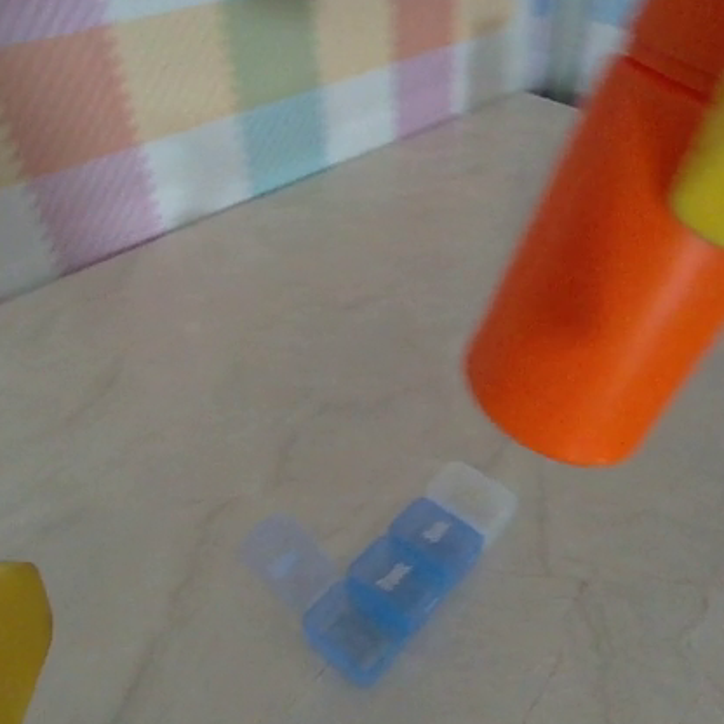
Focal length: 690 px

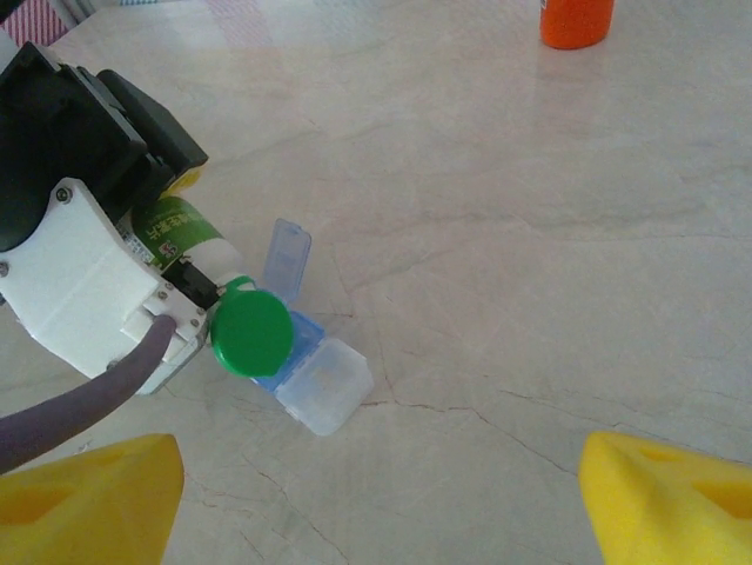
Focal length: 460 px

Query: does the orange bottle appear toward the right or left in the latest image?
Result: right
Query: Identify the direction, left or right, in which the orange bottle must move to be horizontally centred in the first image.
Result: left
